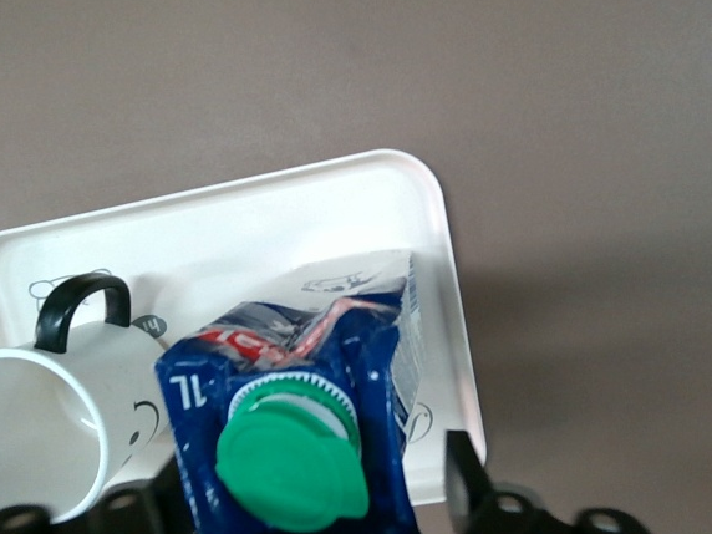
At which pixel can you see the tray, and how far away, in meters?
(440, 259), 0.283 meters

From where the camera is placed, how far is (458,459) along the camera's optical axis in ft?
0.430

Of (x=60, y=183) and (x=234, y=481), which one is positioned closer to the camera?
(x=234, y=481)

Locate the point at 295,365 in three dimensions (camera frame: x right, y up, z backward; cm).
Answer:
(-1.3, -2.1, -10.1)

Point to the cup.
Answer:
(40, 427)

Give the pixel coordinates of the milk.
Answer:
(308,410)

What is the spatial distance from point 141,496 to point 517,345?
23.1 cm

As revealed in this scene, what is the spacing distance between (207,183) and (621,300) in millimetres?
260

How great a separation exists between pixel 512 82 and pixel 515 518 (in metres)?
0.241

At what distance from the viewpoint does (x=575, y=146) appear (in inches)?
10.78

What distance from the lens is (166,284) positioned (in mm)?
310

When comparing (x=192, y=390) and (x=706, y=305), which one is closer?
(x=192, y=390)

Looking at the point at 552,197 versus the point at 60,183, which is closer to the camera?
the point at 552,197

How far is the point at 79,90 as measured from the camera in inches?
11.93

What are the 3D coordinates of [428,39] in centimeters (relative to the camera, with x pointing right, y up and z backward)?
(4.2, 13.1, -27.7)

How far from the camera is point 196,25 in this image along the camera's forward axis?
0.955 ft

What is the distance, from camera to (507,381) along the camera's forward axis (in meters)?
0.293

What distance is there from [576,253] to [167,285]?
0.831 ft

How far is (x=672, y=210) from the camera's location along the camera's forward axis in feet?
0.891

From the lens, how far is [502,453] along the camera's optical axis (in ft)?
0.978
